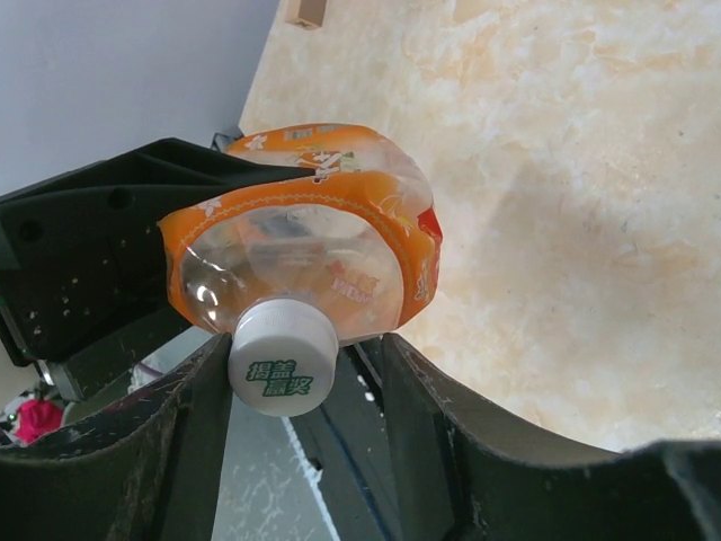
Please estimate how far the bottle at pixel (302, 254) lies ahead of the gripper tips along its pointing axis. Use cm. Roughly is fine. roughly 3 cm
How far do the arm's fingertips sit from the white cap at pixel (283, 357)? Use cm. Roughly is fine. roughly 2 cm
